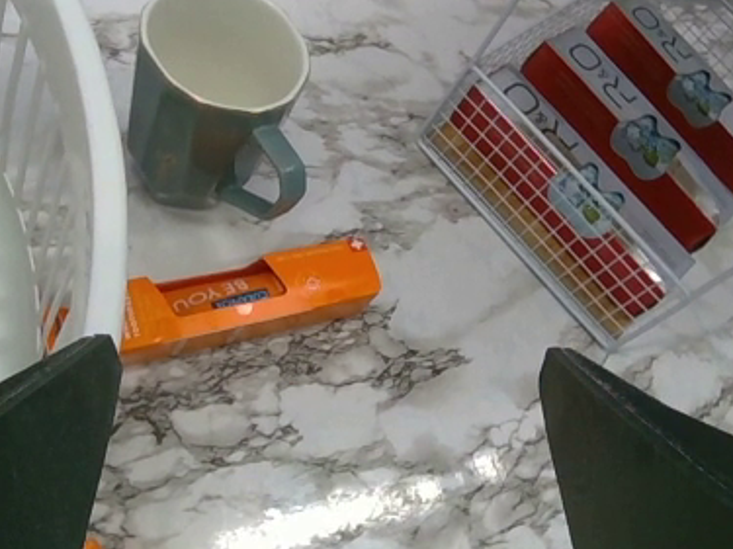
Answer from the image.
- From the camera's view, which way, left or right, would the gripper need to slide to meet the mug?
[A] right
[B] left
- B
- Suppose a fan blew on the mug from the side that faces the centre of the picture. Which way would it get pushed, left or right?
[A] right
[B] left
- B
